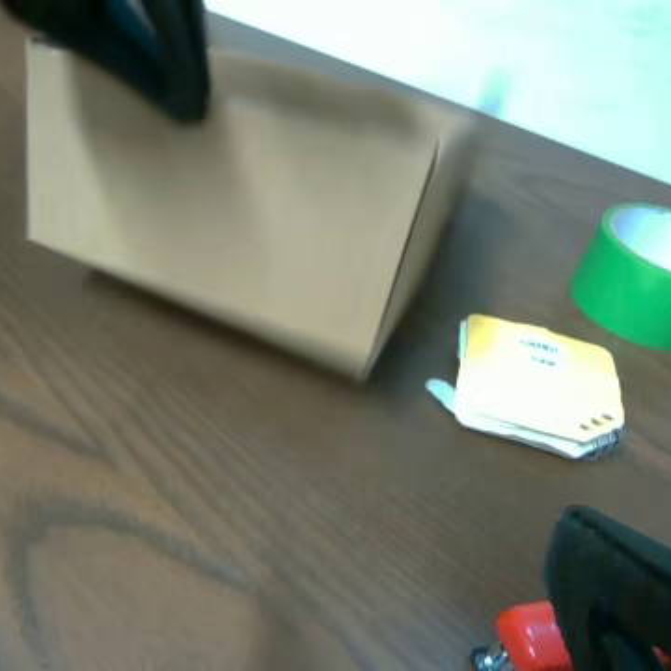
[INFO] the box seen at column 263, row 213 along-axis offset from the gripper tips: 19.0 cm
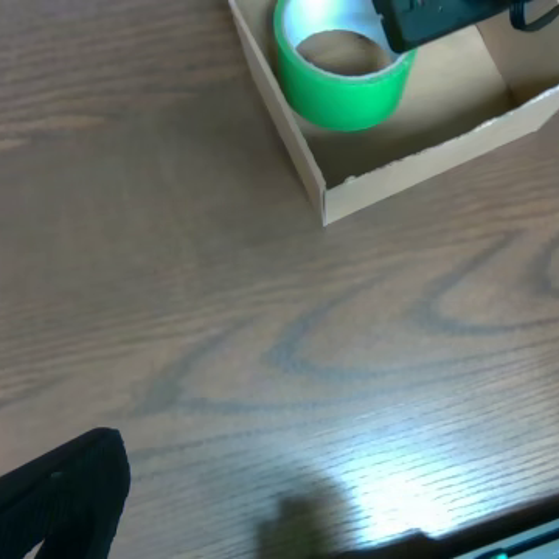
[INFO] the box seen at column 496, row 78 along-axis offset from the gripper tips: 37.3 cm
